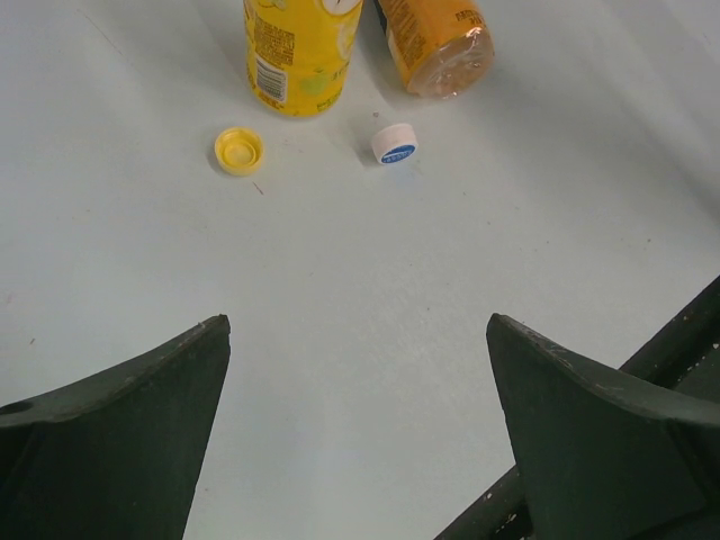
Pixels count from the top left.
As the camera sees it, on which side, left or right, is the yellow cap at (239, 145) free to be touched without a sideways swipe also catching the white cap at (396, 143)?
left
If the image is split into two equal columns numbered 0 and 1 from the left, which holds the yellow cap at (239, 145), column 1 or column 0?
column 0
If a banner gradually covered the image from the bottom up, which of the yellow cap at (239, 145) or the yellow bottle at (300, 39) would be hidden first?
the yellow cap
